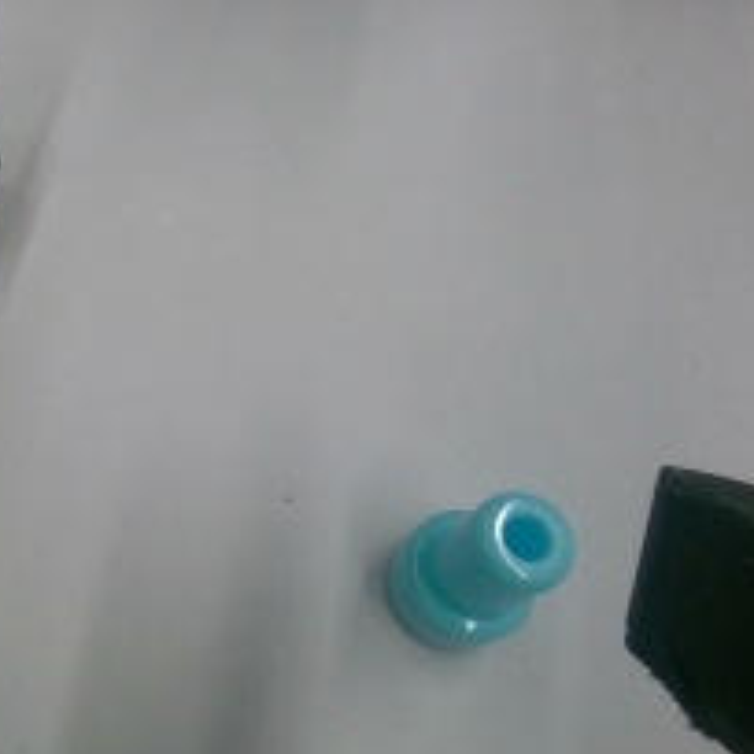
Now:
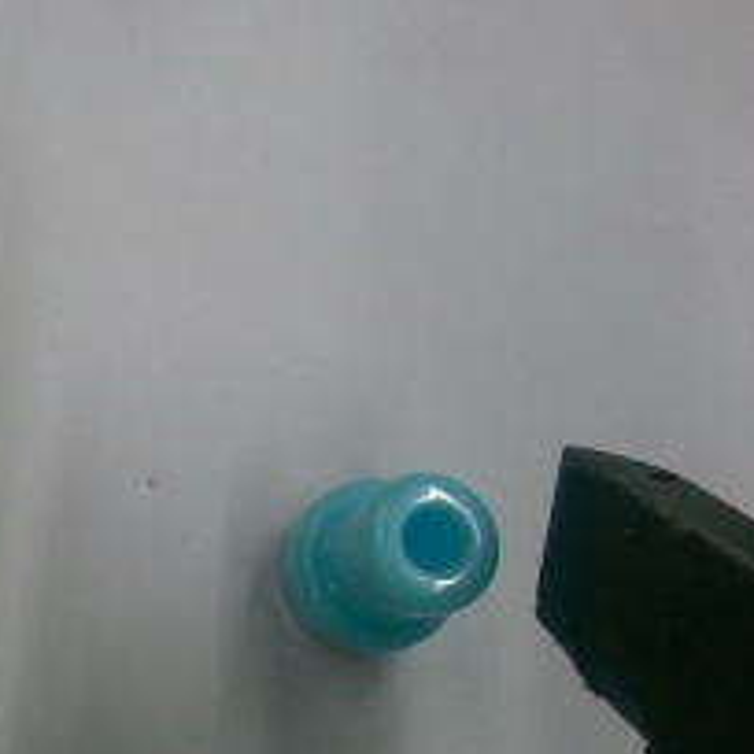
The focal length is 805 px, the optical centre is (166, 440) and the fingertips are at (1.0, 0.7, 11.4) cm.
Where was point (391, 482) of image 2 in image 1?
[493, 496]
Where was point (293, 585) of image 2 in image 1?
[398, 589]
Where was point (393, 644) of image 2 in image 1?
[481, 640]
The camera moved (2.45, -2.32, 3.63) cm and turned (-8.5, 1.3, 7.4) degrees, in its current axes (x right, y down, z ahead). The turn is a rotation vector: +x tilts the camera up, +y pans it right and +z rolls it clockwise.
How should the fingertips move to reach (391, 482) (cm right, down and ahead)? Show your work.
Match in image 1: (493, 496)
Lens distortion: small
With the camera's turn undone = (493, 496) rotated by (8.5, -1.3, -7.4) degrees = (470, 335)
Parallax in y = 335 - 482 = -147 px
Pixels from centre = 335 - 440 = -105 px
Depth = (focal length · move down - pixels from centre · move ahead) / parallax = (805 · (-2.32) - (-105) · 3.63) / (-147) = (-1867.6 - (-381.15)) / (-147) = -1486.45 / (-147) = 10.1 cm
Right of the camera = (x - centre x) · depth / focal length = (391 - 166) · 10.1 / 805 = 2.8 cm
Down from the camera = (y - centre y) · depth / focal length = (482 - 440) · 10.1 / 805 = 0.5 cm
From the fingertips = (right, down, depth) - fingertips = (2.8, 0.5, 10.1) - (1.0, 0.7, 11.4) = (1.8, -0.2, -1.3) cm
If I closed now, would that point be between the fingertips? yes
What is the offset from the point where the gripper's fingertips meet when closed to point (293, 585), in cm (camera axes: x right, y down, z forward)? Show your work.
Match in image 1: (398, 589)
Lens distortion: small
With the camera's turn undone = (398, 589) rotated by (8.5, -1.3, -7.4) degrees = (385, 439)
Parallax in y = 439 - 585 = -146 px
Pixels from centre = 439 - 440 = -1 px
Depth = (focal length · move down - pixels from centre · move ahead) / parallax = (805 · (-2.32) - (-1) · 3.63) / (-146) = (-1867.6 - (-3.63)) / (-146) = -1863.97 / (-146) = 12.8 cm
Right of the camera = (x - centre x) · depth / focal length = (293 - 166) · 12.8 / 805 = 2.0 cm
Down from the camera = (y - centre y) · depth / focal length = (585 - 440) · 12.8 / 805 = 2.3 cm
From the fingertips = (right, down, depth) - fingertips = (2.0, 2.3, 12.8) - (1.0, 0.7, 11.4) = (1.0, 1.6, 1.4) cm
If I closed now, would that point be between the fingertips? no
